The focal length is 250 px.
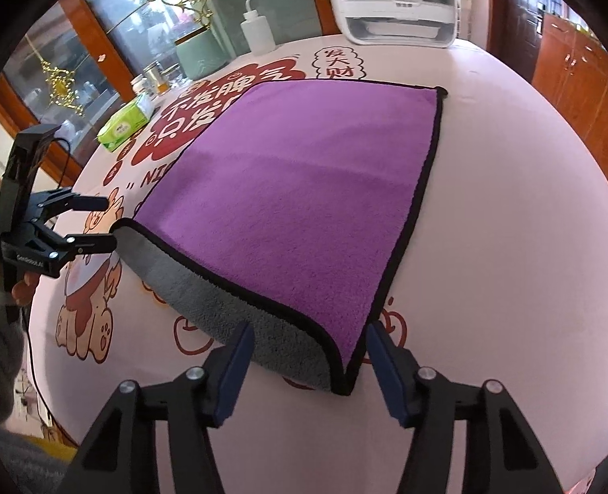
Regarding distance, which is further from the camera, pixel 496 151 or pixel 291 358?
pixel 496 151

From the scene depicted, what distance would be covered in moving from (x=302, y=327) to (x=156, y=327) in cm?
14.1

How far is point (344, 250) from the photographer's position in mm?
165

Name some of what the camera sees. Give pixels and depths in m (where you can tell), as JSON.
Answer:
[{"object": "white squeeze bottle", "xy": [258, 28]}, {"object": "green tissue box", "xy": [126, 123], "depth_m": 0.391}]

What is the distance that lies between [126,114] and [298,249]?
53.4 centimetres

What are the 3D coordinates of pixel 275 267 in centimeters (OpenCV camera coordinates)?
(-2.0, 1.5, 17.2)

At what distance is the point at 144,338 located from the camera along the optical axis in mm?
175

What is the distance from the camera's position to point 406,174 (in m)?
0.183

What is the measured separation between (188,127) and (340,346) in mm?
383

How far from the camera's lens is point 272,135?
246 millimetres

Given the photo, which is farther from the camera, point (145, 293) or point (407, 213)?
point (145, 293)

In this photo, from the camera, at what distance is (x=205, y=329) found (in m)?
0.157

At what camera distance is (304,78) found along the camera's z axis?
319mm

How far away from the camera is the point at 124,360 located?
0.170 meters

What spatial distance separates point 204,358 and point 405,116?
0.294m

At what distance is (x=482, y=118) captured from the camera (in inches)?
8.08

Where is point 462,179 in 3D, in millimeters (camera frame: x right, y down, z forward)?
(137, -61, 174)

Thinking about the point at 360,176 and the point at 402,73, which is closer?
the point at 360,176
